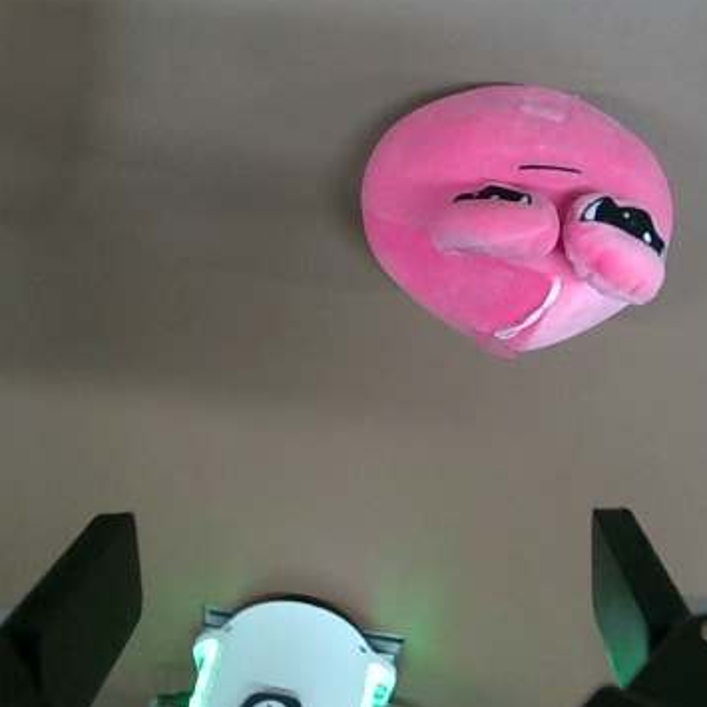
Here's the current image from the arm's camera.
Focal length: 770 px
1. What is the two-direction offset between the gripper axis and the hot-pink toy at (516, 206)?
right 59 millimetres, then up 54 millimetres
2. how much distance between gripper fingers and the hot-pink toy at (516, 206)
~217 millimetres
